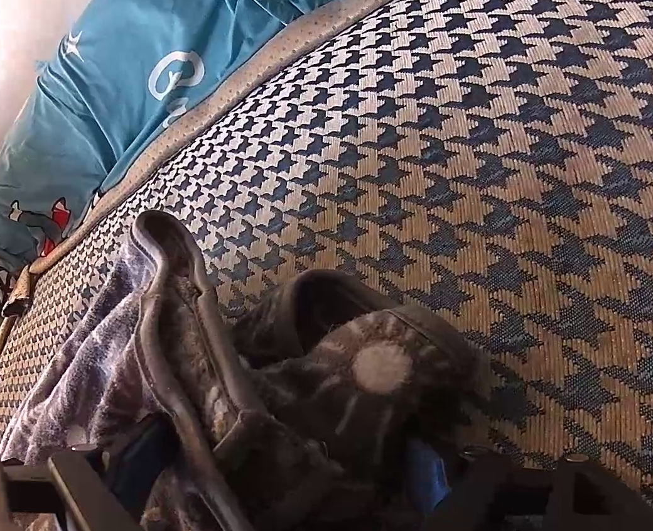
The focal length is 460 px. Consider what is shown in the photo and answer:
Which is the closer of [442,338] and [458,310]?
[442,338]

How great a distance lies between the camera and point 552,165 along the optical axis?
0.533ft

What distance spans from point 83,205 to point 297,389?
58.2cm

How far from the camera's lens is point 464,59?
21.9 centimetres

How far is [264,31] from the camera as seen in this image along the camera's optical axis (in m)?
0.37

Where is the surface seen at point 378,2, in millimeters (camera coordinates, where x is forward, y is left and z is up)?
(302, -42, 190)

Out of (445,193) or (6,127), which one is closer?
(445,193)

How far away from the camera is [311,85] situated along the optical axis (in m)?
0.31

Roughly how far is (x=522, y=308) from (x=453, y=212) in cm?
5.4

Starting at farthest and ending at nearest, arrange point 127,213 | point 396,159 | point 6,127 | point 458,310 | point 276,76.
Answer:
point 6,127 → point 127,213 → point 276,76 → point 396,159 → point 458,310

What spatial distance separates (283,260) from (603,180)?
161 mm

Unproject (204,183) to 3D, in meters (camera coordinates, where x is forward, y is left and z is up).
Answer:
(0.359, 0.094, 0.065)

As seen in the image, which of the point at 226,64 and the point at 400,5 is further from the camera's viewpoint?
the point at 226,64

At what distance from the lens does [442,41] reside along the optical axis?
0.24 meters

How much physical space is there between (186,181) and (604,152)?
323 millimetres

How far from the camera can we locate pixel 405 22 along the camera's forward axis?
0.27 meters

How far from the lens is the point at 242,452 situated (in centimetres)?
10.8

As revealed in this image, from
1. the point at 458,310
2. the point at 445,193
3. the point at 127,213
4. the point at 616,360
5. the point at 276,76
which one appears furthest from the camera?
the point at 127,213

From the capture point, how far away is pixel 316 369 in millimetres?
132

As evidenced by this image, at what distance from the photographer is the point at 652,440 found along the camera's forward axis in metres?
0.10

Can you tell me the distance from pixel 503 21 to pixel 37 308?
647 millimetres

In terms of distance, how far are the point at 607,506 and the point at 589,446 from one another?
5.4 centimetres

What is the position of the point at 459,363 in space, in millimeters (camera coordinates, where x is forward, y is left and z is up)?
(140, -42, -29)
